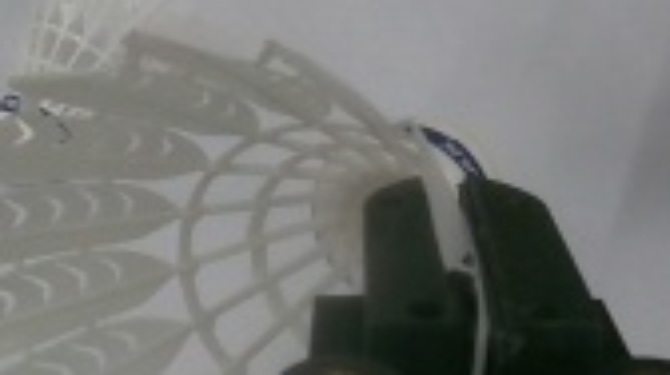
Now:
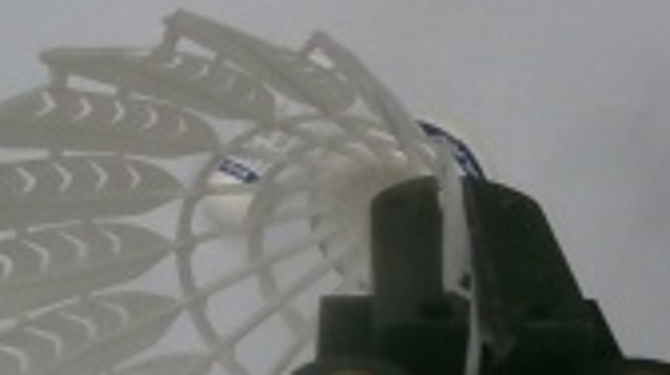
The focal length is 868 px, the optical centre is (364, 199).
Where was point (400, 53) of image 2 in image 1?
out of view
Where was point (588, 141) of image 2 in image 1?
[490, 62]
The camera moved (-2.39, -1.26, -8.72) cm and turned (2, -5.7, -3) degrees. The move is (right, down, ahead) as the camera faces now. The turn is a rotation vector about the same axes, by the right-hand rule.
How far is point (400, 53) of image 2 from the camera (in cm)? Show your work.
In image 1: out of view, so can't triangulate
Depth ≈ 46.0 cm
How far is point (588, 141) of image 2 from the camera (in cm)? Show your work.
In image 1: (490, 62)
Lens distortion: small
With the camera's turn undone = (490, 62) rotated by (-2, 5.7, 3) degrees = (585, 100)
Disparity in y = 100 − 141 = -41 px
Pixels from centre = 100 − 199 = -99 px
Depth = (focal length × move down − pixels from centre × move ahead) / disparity = (868 × (-1.26) − (-99) × (-8.72)) / (-41) = (-1093.68 − 863.28) / (-41) = -1956.96 / (-41) = 47.7 cm
